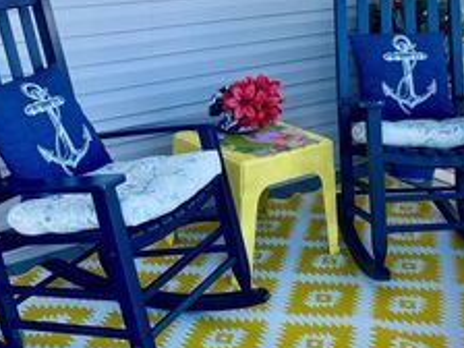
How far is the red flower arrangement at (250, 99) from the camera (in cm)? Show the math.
Edge pixels: (210, 103), (283, 103)
Actual size ≈ 29.5 cm
Size in pixels = 283 − 210 = 73 px
Focal length ≈ 730 px
Depth = focal length × actual size / size in pixels = 730 × 29.5 / 73 = 295.0 cm
